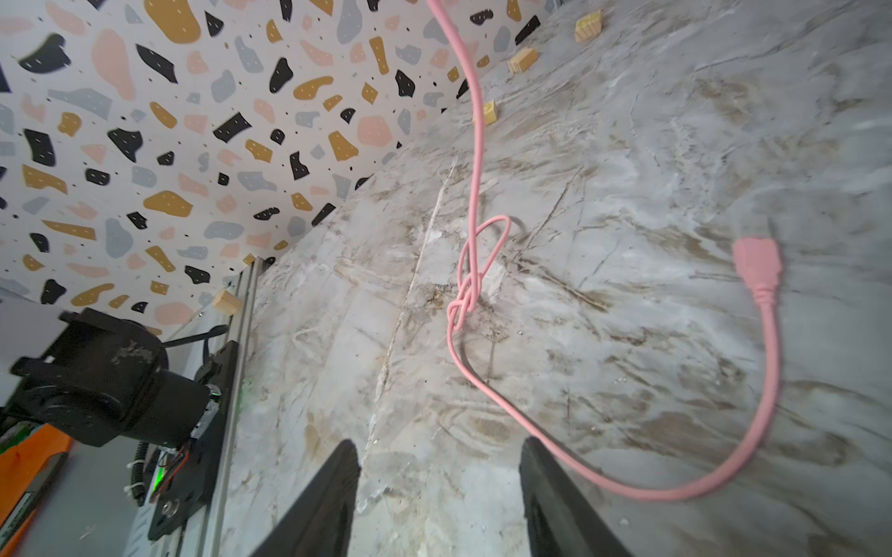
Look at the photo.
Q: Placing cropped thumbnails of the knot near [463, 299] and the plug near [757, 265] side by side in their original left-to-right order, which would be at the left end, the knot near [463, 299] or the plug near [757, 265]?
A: the knot
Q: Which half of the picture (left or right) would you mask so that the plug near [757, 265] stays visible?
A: left
